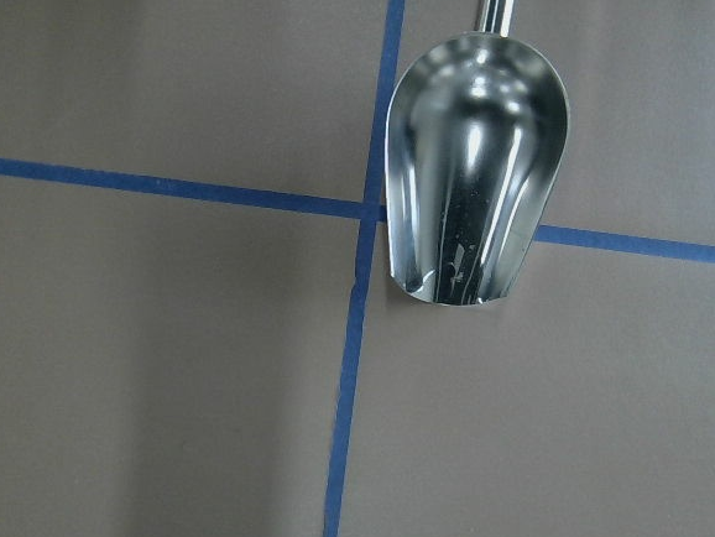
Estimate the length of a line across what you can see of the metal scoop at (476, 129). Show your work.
True size ≈ 17.0 cm
Opposite edges: (476, 20), (476, 303)
Size in pixels = 303 − 20 = 283 px
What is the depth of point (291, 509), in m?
0.34
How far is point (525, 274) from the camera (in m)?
0.34
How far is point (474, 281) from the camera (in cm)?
32.3
